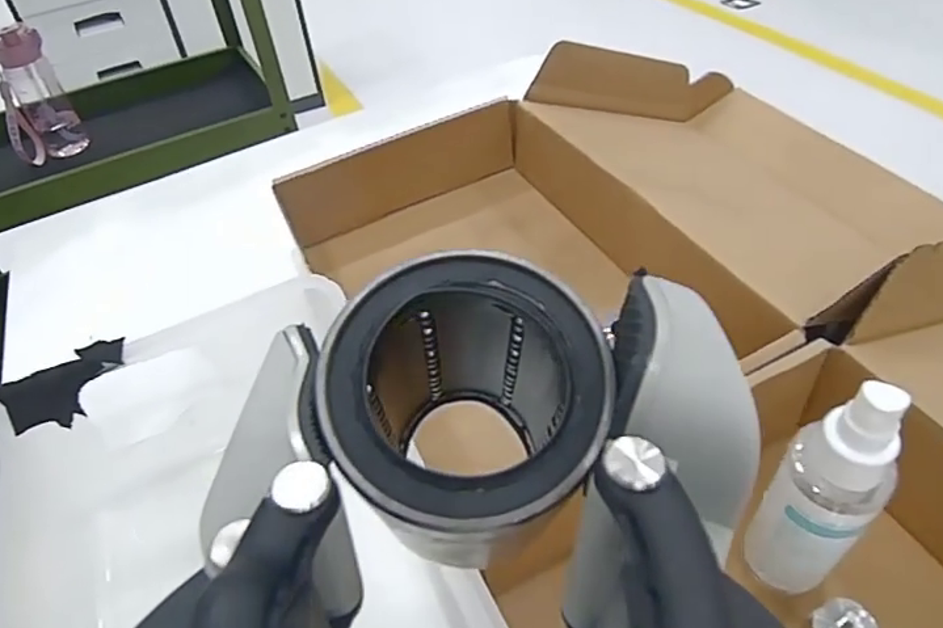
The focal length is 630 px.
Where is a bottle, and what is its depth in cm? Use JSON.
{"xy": [834, 480], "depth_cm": 22.8}
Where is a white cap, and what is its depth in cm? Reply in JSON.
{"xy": [863, 431], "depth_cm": 21.4}
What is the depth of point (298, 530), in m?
0.083
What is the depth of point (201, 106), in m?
1.161
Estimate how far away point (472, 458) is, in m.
0.355
